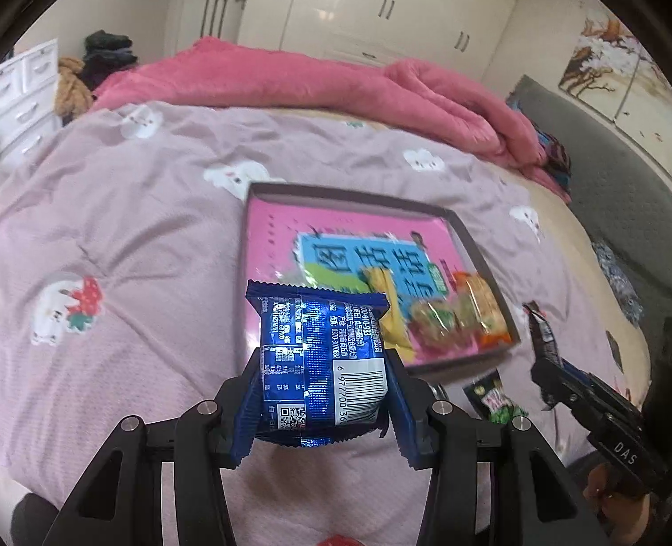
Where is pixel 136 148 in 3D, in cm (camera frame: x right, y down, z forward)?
(-31.6, -20.5, 32.0)

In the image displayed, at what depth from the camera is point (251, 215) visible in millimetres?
296

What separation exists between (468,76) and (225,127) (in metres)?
2.873

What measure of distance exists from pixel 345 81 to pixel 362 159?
367 millimetres

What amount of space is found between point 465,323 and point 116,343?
328mm

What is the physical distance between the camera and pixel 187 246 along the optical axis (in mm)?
254

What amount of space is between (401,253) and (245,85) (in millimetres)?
548

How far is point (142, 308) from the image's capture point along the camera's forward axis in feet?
0.649

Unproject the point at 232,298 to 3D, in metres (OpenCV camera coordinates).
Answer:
(-0.093, 0.022, 0.235)

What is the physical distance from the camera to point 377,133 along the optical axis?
0.528 m

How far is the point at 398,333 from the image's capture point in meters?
0.215

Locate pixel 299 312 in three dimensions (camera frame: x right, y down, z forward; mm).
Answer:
(-15, 16, 109)

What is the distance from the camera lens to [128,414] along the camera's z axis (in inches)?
5.57

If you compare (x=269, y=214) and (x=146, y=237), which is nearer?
(x=146, y=237)

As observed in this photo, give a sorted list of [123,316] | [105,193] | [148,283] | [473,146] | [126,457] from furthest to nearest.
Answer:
[473,146] → [105,193] → [148,283] → [123,316] → [126,457]

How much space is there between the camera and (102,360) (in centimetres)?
15.4

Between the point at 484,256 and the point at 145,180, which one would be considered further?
the point at 484,256

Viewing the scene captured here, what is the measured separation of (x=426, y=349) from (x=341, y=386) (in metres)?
0.182

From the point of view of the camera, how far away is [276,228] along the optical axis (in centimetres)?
30.2

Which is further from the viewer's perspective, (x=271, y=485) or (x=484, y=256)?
(x=484, y=256)

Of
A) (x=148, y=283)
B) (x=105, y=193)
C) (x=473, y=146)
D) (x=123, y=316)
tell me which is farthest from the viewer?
(x=473, y=146)

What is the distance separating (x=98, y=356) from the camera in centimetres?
15.4

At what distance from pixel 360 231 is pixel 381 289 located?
0.370 ft
